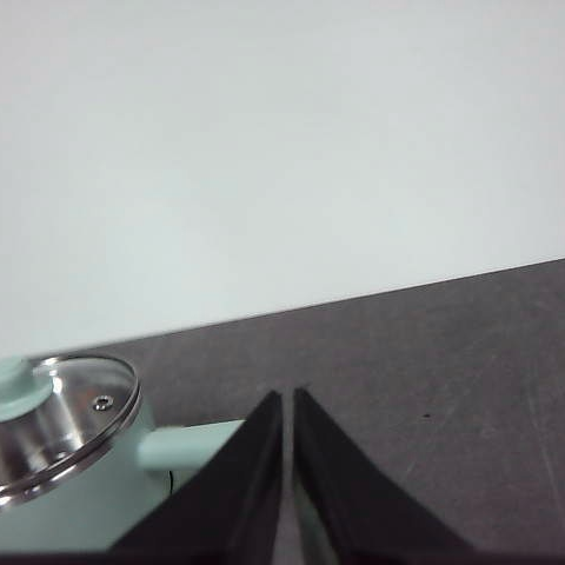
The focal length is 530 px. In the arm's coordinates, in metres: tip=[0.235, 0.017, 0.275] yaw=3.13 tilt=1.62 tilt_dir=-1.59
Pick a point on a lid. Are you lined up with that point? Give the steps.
Lid: at (22, 434)
Going straight down, the gripper lands: below the image
Error right in the image ≈ -0.225 m
Error up in the image ≈ 0.223 m
Image right, in the arm's axes = (cos(yaw), sin(yaw)) = (cos(3.13), sin(3.13)) = (-1.000, 0.012)
Image up, in the arm's axes = (-sin(yaw), cos(yaw)) = (-0.012, -1.000)
Move = error right × image right + error up × image up = -0.225 × (-1.000, 0.012) + 0.223 × (-0.012, -1.000) = (0.222, -0.226) m
New position = tip + move = (0.235, 0.017) + (0.222, -0.226) = (0.457, -0.209) m
Length of the move = √(0.222² + (-0.226)²) = 0.317 m
Lined up (within 0.02 m)? 0.317 ≥ 0.02, so no
